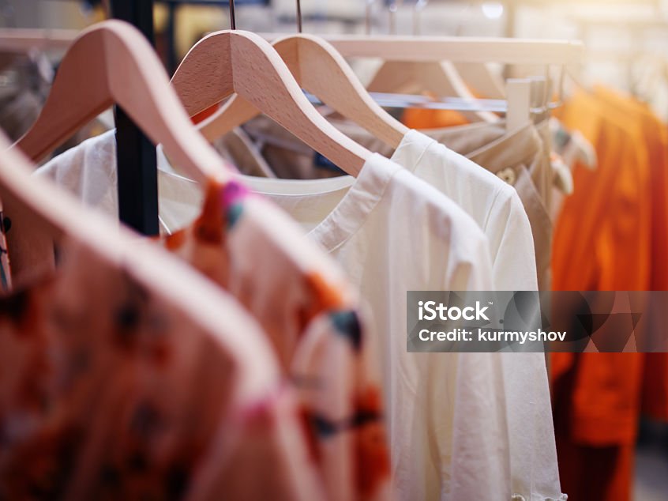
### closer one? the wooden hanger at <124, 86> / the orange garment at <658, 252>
wooden hanger

